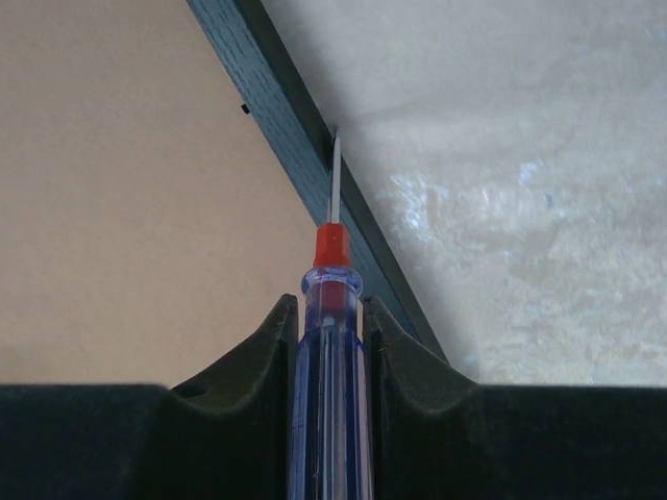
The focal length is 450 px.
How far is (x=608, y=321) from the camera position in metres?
0.229

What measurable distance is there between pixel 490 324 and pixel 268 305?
123 millimetres

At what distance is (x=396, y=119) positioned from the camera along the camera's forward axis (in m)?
0.199

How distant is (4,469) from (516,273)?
0.226 meters

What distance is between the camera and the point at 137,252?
25.5 centimetres

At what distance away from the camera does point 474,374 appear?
26.5 cm

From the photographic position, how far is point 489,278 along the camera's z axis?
23.0 centimetres

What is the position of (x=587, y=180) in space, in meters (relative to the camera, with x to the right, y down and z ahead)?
(0.111, -0.030, 0.196)

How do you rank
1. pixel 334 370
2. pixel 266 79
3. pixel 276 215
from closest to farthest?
1. pixel 334 370
2. pixel 266 79
3. pixel 276 215

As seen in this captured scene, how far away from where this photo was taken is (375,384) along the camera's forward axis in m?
0.102

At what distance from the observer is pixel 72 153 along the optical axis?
0.757ft

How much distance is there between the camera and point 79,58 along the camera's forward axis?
20.4 centimetres

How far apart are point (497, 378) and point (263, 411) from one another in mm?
226

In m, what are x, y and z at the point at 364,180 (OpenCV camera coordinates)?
(0.015, -0.033, 0.217)

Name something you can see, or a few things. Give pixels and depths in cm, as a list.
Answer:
- blue-handled screwdriver [329,396]: 11.0 cm

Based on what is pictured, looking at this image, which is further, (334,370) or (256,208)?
(256,208)

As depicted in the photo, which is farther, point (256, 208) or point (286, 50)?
point (256, 208)

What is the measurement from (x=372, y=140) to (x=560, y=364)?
162 millimetres
